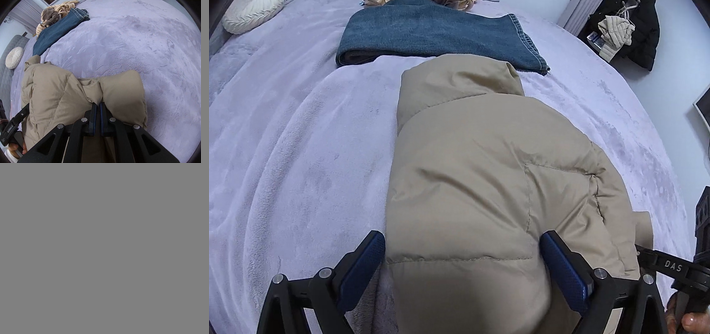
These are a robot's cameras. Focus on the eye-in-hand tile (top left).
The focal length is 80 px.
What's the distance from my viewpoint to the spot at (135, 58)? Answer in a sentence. That's 129mm.
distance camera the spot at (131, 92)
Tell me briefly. Estimated at 91mm.
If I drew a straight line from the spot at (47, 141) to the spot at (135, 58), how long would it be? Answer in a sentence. That's roughly 174mm.
